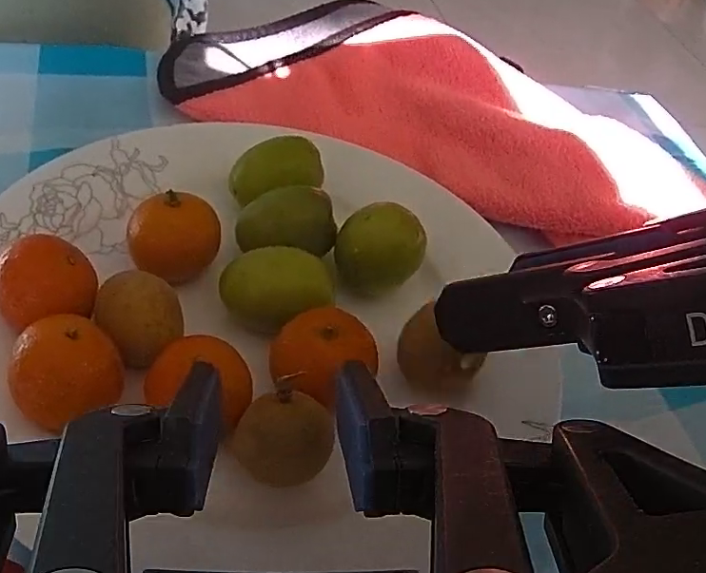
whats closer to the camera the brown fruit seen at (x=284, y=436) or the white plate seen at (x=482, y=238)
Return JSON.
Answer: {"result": "brown fruit"}
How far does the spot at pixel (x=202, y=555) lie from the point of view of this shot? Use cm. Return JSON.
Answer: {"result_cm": 16.6}
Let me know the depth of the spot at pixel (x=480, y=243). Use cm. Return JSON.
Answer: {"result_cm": 26.6}
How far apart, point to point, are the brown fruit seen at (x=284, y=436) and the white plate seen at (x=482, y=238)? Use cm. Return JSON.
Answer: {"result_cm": 12.5}
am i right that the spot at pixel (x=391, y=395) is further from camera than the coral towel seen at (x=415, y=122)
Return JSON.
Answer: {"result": false}
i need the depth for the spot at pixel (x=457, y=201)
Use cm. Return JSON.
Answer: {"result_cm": 27.8}
